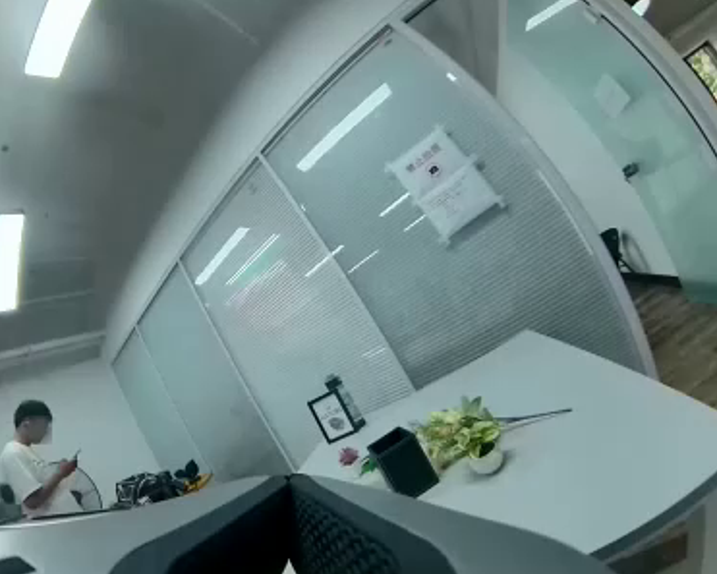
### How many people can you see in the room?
One

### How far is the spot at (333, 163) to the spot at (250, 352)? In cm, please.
136 centimetres

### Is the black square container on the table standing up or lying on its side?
Standing upright

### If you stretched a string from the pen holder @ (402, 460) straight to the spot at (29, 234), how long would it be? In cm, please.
378 centimetres

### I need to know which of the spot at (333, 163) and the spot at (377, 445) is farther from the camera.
the spot at (333, 163)

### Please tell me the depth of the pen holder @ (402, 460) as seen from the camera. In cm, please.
50 centimetres

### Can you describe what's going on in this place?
This looks like an office with frosted, striped glass partitions and bright ceiling lights, seen at a tilt. A pale table in front holds a few small items, including some artificial-looking greenery and a dark container. Off to the left, someone in a light T-shirt is looking at something in their hands.

